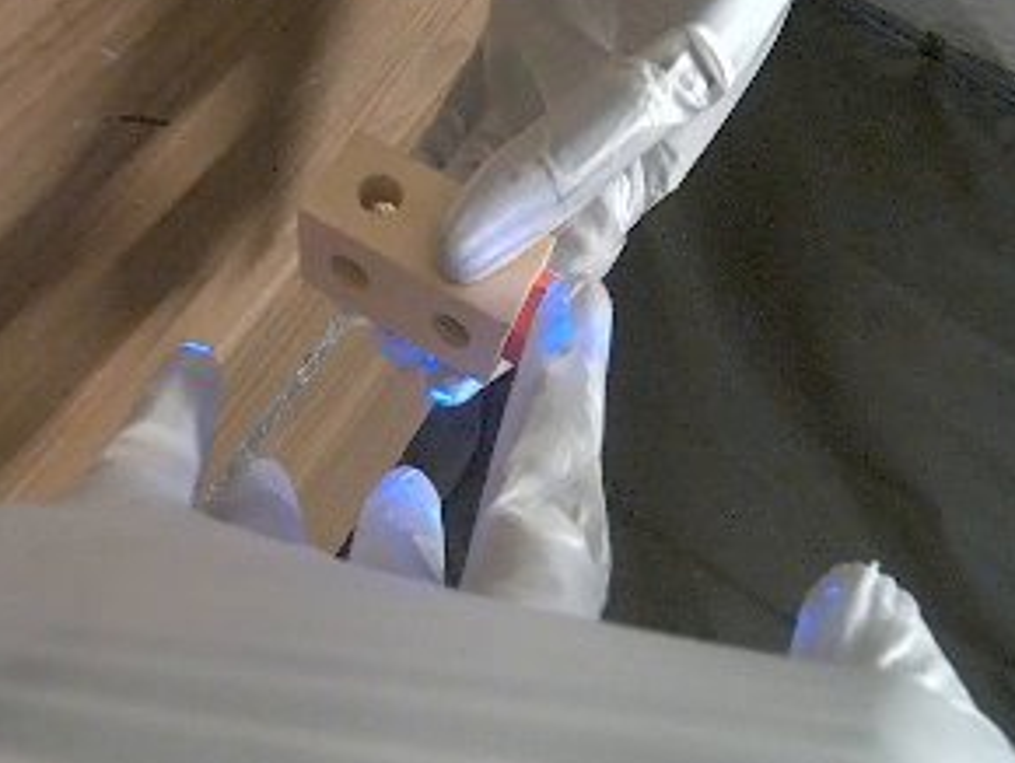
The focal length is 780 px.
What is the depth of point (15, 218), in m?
0.209
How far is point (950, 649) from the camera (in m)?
0.665
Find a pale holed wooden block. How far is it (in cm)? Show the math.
Position in the image: (379, 201)
Opposite edges: (308, 196), (518, 308)
Apparent span = √((518 − 308)² + (308 − 196)²) = 238 px
Actual span ≈ 5.5 cm
Depth = focal length × actual span ÷ apparent span = 780 × 5.5 ÷ 238 = 18.0 cm
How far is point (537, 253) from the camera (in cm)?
19.7
